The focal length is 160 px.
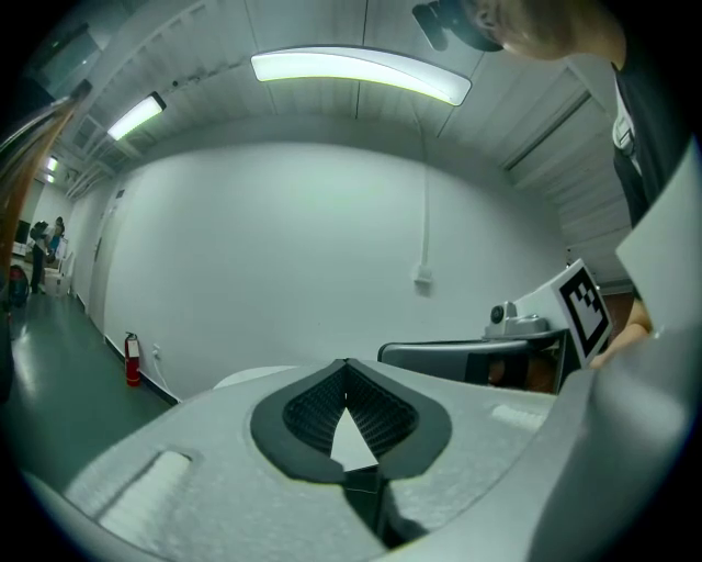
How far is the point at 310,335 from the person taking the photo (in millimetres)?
849

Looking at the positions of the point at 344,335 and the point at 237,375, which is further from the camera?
the point at 344,335

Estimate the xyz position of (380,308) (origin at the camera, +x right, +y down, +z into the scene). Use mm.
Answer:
(163, 159, 878)

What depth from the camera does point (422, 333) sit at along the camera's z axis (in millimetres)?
870

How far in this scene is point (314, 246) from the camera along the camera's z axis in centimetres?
91.1

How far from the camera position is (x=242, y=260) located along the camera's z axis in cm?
89.2

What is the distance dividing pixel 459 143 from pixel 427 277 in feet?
4.402

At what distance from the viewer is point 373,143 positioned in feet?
3.373

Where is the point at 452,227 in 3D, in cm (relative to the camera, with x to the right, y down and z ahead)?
(67.4, -34.1, 96.0)

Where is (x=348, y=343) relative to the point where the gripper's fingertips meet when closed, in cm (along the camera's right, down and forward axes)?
(-1.7, 28.6, 74.1)

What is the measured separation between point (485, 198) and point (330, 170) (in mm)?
1204

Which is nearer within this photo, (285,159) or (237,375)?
(237,375)

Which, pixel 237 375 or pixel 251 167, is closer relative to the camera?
pixel 237 375

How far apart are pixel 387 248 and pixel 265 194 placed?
85.5cm

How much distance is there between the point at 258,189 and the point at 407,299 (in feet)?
3.885

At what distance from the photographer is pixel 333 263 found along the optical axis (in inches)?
35.44

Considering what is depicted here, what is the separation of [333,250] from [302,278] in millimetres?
232

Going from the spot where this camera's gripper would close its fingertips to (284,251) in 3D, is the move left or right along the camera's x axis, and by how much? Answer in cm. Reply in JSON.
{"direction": "left", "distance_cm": 38.1}

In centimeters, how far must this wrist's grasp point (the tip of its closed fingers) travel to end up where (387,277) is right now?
81.8

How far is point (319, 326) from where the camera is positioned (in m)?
0.856

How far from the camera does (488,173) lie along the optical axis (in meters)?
1.061

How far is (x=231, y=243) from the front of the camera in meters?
0.903

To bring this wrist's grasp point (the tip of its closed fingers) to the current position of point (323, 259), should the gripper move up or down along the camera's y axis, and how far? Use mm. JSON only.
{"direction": "up", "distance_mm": 164}

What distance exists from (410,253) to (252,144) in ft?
4.862

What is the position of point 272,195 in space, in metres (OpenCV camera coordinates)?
(-0.500, -0.543, 0.948)
